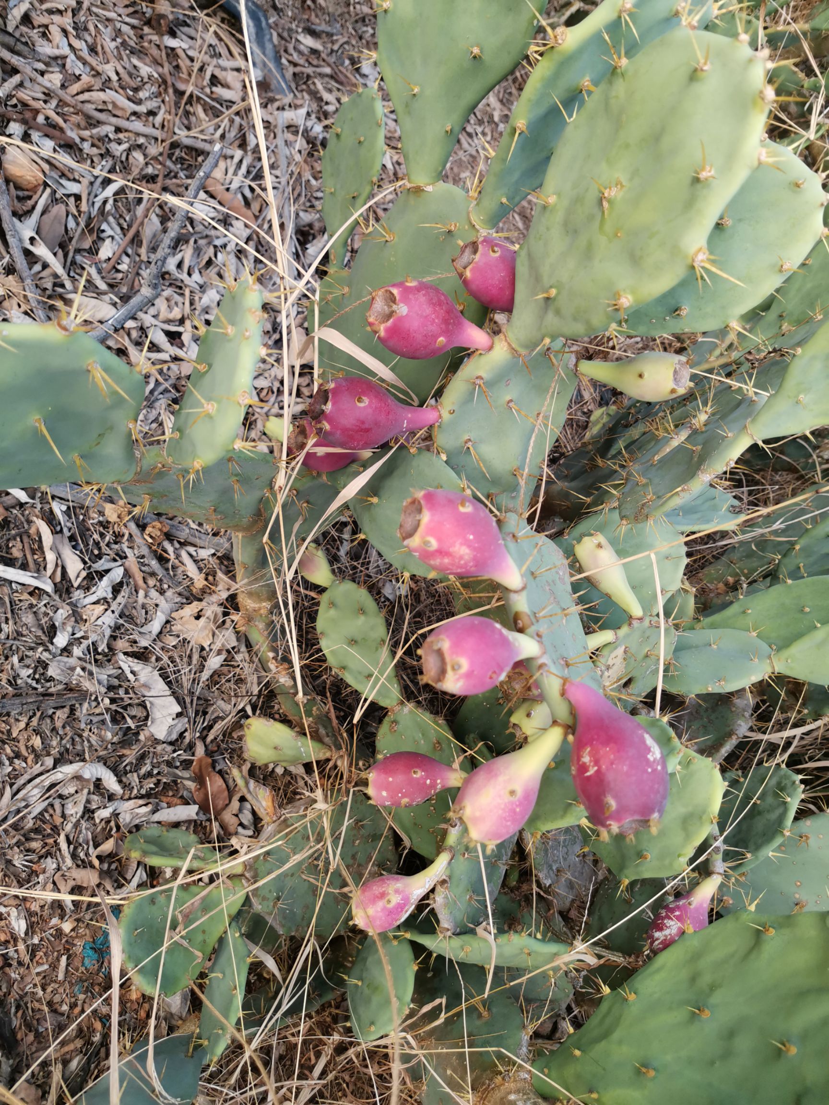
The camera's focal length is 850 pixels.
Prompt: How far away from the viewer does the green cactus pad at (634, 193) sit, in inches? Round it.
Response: Roughly 15 inches.

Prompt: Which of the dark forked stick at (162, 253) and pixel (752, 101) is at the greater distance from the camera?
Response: That would be the dark forked stick at (162, 253).

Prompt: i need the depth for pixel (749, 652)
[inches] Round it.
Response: Looks like 23 inches.

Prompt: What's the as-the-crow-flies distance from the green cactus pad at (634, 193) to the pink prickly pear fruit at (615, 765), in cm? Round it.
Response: Close to 25 centimeters.

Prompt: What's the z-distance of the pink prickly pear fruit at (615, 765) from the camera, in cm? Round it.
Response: I'd estimate 37 centimeters.

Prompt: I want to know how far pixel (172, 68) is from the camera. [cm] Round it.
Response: It's 67 centimeters away.

